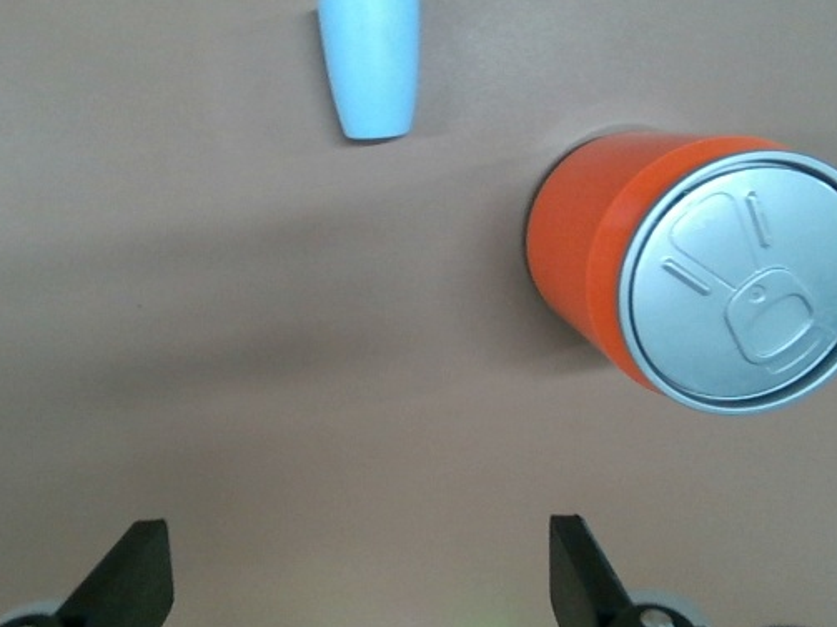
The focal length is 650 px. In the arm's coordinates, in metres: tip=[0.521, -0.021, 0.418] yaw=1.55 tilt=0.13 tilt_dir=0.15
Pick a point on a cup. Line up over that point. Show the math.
Cup: pixel (368, 24)
Spot straight below the gripper: (376, 246)
Gap right in the image ≈ -0.002 m
Gap up in the image ≈ 0.175 m
Image right, in the arm's axes = (cos(yaw), sin(yaw)) = (cos(1.55), sin(1.55)) = (0.021, 1.000)
Image up, in the arm's axes = (-sin(yaw), cos(yaw)) = (-1.000, 0.021)
Move = gap right * image right + gap up * image up = -0.002 * (0.021, 1.000) + 0.175 * (-1.000, 0.021) = (-0.175, 0.002) m
Target = tip + move = (0.521, -0.021) + (-0.175, 0.002) = (0.346, -0.019) m
Distance to move = sqrt((-0.175)^2 + 0.002^2) = 0.175 m
Lined up already (within 0.02 m)? 0.175 >= 0.02, so no
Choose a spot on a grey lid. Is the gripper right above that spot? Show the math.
Grey lid: pixel (752, 273)
Spot straight below the gripper: (376, 246)
Gap right in the image ≈ 0.230 m
Gap up in the image ≈ 0.014 m (measured parallel to the ground, though from here the point appears below the landing spot)
Image right, in the arm's axes = (cos(yaw), sin(yaw)) = (cos(1.55), sin(1.55)) = (0.021, 1.000)
Image up, in the arm's axes = (-sin(yaw), cos(yaw)) = (-1.000, 0.021)
Move = gap right * image right + gap up * image up = 0.230 * (0.021, 1.000) + 0.014 * (-1.000, 0.021) = (-0.009, 0.230) m
Target = tip + move = (0.521, -0.021) + (-0.009, 0.230) = (0.512, 0.209) m
Distance to move = sqrt((-0.009)^2 + 0.230^2) = 0.230 m
Lined up (within 0.02 m)? 0.230 >= 0.02, so no
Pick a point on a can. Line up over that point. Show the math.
Can: pixel (716, 263)
Spot straight below the gripper: (376, 246)
Gap right in the image ≈ 0.206 m
Gap up in the image ≈ 0.020 m (measured parallel to the ground, though from here the point appears below the landing spot)
Image right, in the arm's axes = (cos(yaw), sin(yaw)) = (cos(1.55), sin(1.55)) = (0.021, 1.000)
Image up, in the arm's axes = (-sin(yaw), cos(yaw)) = (-1.000, 0.021)
Move = gap right * image right + gap up * image up = 0.206 * (0.021, 1.000) + 0.020 * (-1.000, 0.021) = (-0.016, 0.206) m
Target = tip + move = (0.521, -0.021) + (-0.016, 0.206) = (0.505, 0.185) m
Distance to move = sqrt((-0.016)^2 + 0.206^2) = 0.207 m
Lined up already (within 0.02 m)? 0.207 >= 0.02, so no
